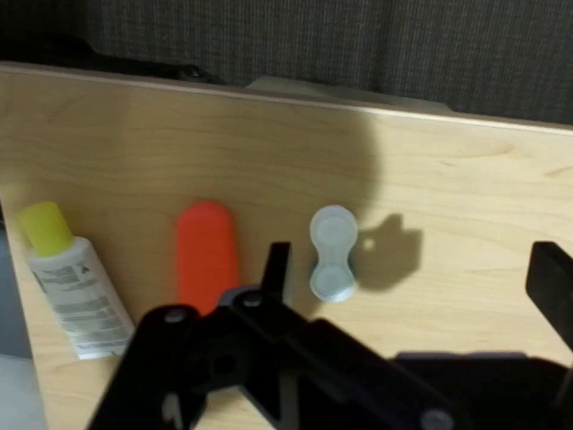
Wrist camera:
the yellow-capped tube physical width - 1.6 inches
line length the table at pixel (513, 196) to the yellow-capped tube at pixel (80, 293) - 11.3 inches
